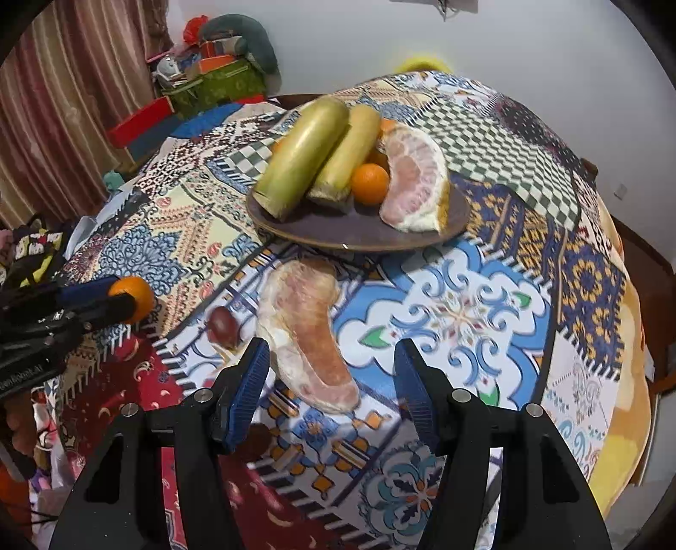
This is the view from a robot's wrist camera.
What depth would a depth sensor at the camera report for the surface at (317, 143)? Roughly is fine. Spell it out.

eighteen centimetres

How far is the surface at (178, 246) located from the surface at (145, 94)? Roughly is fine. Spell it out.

one hundred seventy-five centimetres

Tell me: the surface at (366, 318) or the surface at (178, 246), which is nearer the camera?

the surface at (366, 318)

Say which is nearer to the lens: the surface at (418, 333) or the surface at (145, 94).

the surface at (418, 333)

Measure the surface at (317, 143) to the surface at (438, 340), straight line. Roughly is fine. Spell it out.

sixteen centimetres

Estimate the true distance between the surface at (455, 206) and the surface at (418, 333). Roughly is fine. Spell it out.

twelve centimetres

